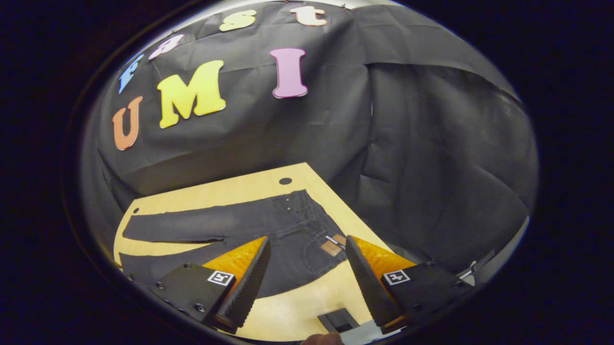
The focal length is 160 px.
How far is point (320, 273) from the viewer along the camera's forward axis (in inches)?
9.09

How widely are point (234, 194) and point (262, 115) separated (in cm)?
39.6

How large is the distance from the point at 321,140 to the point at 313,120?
13.1 centimetres

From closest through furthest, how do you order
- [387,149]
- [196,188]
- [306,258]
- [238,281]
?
[238,281]
[306,258]
[196,188]
[387,149]

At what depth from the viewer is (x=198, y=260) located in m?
0.238

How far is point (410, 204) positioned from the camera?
2.449ft

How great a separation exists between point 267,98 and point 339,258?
0.678 metres

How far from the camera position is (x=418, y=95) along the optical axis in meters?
0.479

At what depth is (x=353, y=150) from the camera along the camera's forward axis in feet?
2.683

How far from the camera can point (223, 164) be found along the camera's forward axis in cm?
64.5

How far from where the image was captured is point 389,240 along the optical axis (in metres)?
0.925

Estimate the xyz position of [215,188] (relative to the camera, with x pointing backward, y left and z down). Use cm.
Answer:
(-61.1, 42.5, 5.9)

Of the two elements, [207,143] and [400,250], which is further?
[400,250]

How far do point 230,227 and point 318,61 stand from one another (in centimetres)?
84.1

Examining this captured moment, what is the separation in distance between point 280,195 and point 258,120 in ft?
1.261

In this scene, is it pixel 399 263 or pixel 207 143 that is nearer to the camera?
pixel 399 263

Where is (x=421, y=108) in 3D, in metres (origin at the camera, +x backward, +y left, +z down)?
(-0.502, -0.534, -0.367)

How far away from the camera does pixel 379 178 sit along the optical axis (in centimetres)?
88.6

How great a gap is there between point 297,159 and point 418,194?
0.709m

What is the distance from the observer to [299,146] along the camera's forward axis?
763 mm

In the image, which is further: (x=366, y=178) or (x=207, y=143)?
(x=366, y=178)

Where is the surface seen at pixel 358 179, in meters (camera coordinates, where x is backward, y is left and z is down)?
(-0.991, -0.336, 0.017)

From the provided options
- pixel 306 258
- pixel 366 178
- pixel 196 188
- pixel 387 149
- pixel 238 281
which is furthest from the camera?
pixel 366 178
